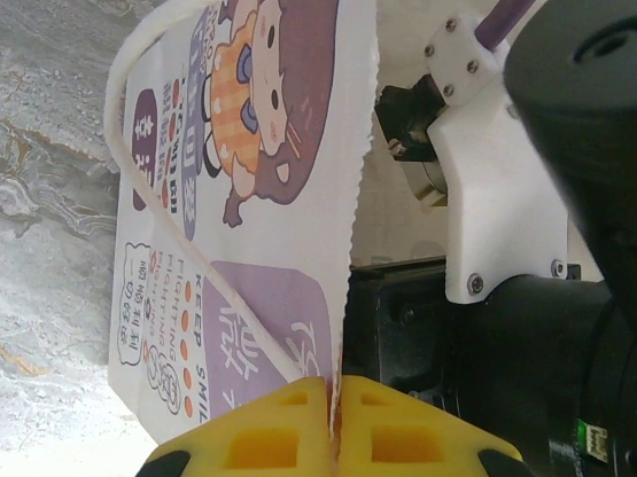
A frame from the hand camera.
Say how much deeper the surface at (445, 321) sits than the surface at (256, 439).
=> Something like 60 mm.
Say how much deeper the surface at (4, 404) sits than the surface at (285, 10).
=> Something like 159 mm.
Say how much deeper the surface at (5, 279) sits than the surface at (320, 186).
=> Something like 174 mm.
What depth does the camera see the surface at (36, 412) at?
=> That's 289 mm.
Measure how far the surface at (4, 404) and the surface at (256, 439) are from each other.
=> About 288 mm, straight-line.
